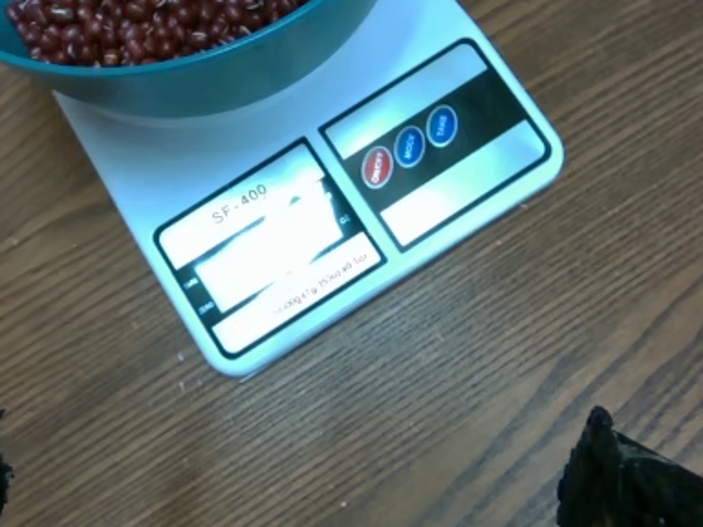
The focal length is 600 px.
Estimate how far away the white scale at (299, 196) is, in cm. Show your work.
Physical size ≈ 14.9 cm
Edges: (139, 244), (485, 41)
Size in pixels = √((485 − 139)² + (244 − 41)²) = 401 px
Depth = focal length × physical size / size in pixels = 600 × 14.9 / 401 = 22.3 cm
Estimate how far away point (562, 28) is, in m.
0.242
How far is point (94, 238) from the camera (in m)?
0.242
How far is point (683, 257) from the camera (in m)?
0.215
